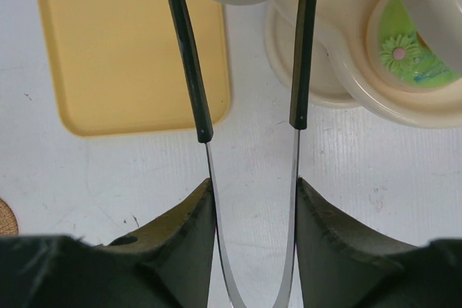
**Question:** how wide the green flower pastry at pixel (400, 51) is?
**Answer:** About 0.021 m.

**Question:** Report the depth value at the green flower pastry at pixel (400, 51).
**Answer:** About 0.168 m.

